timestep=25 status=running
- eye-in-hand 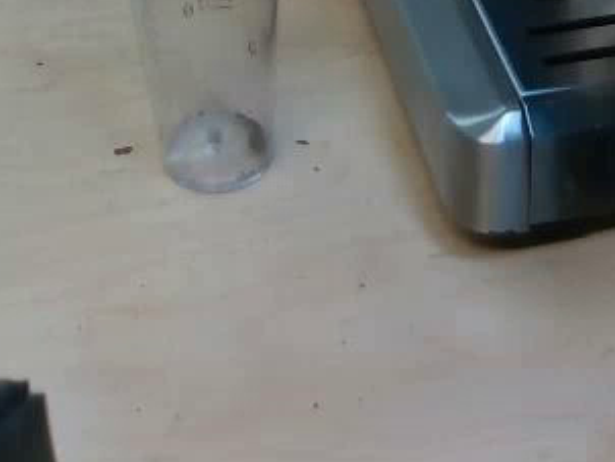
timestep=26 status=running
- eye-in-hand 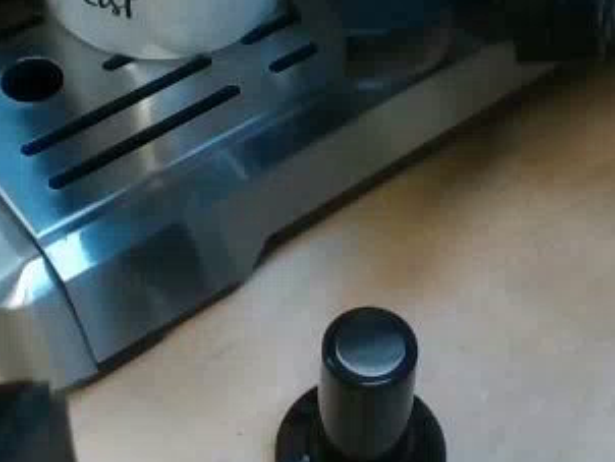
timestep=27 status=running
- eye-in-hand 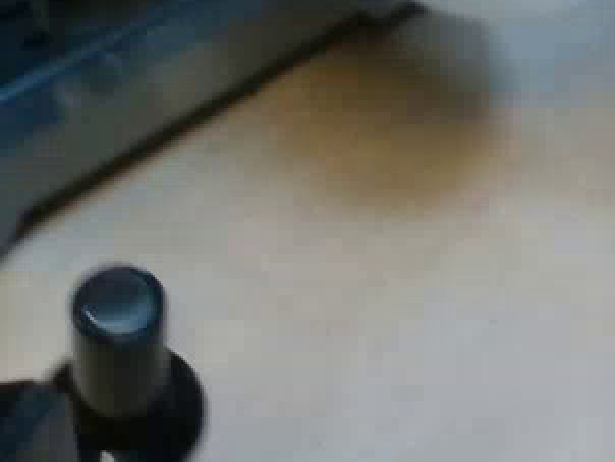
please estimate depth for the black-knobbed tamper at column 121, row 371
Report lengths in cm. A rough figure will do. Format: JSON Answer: {"result_cm": 32}
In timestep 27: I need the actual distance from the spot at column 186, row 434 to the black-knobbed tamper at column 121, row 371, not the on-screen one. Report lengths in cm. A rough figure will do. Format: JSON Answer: {"result_cm": 5}
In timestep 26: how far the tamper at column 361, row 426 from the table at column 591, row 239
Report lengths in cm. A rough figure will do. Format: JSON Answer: {"result_cm": 13}
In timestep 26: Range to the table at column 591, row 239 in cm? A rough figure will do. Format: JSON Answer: {"result_cm": 41}
